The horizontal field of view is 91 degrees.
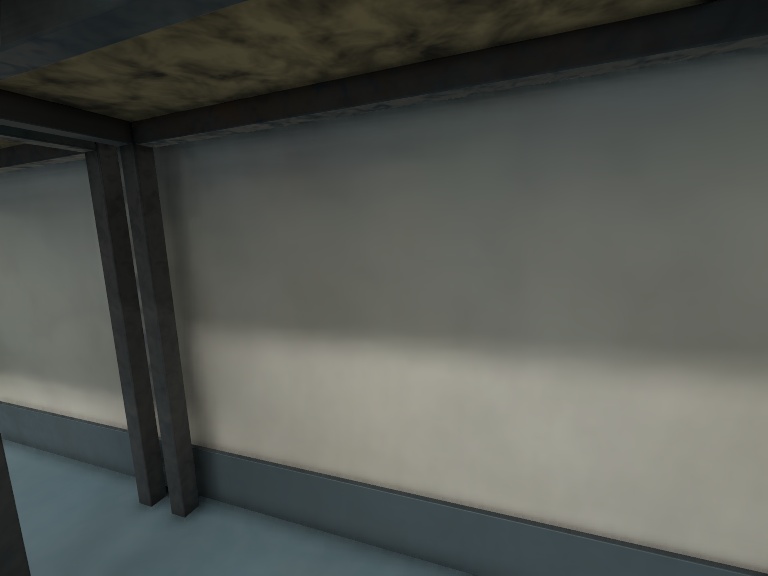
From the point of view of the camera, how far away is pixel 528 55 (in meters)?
0.439

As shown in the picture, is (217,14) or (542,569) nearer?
(217,14)

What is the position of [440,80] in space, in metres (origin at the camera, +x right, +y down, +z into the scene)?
(0.071, -0.262, 0.478)

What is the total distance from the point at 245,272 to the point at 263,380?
0.219 metres

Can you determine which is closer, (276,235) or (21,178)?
(276,235)

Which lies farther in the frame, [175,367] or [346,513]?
[175,367]

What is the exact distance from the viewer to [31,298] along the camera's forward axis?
100.7 centimetres

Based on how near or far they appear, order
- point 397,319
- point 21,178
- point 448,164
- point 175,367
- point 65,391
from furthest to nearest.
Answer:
point 65,391 > point 21,178 > point 175,367 > point 397,319 > point 448,164

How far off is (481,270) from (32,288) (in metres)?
1.156

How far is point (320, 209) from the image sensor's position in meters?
0.652

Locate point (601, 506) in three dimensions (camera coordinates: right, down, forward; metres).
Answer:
(0.323, 0.324, 0.561)

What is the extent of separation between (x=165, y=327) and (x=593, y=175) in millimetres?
786

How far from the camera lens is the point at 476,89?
1.576 ft

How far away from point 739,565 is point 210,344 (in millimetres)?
927

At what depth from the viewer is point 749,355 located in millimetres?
469

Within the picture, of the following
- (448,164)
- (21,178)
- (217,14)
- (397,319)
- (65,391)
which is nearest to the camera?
(217,14)

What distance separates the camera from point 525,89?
1.676ft

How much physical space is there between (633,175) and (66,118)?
82.6cm

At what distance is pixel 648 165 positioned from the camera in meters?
0.475

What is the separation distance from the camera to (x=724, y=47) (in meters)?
0.389

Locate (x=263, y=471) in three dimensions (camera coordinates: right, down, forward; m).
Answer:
(-0.249, 0.380, 0.783)

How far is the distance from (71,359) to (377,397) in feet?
2.827

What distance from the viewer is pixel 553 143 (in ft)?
1.670
